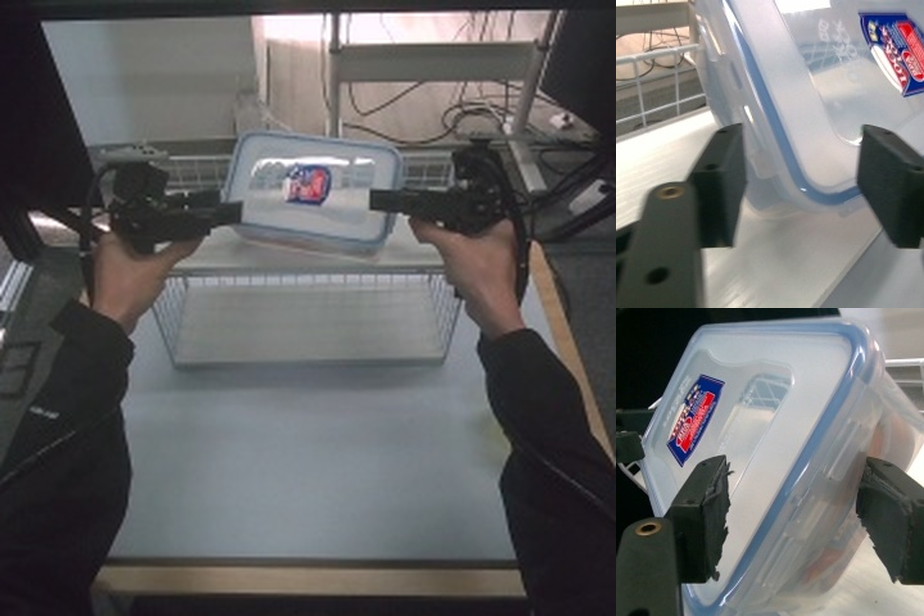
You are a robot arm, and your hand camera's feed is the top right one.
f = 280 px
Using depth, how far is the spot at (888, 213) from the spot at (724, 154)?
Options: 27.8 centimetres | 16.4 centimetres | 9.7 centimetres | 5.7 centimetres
5.7 centimetres
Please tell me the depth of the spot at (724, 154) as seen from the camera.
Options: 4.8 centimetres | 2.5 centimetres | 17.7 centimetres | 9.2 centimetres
9.2 centimetres
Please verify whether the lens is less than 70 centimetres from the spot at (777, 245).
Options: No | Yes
Yes
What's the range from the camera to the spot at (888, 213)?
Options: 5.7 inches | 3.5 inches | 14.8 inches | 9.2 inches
3.5 inches
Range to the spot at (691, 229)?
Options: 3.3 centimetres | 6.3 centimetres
6.3 centimetres
